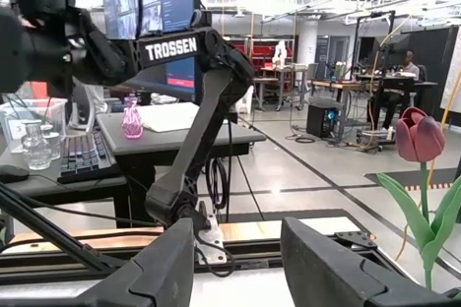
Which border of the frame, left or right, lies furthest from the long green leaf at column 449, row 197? left
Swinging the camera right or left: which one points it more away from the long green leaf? left
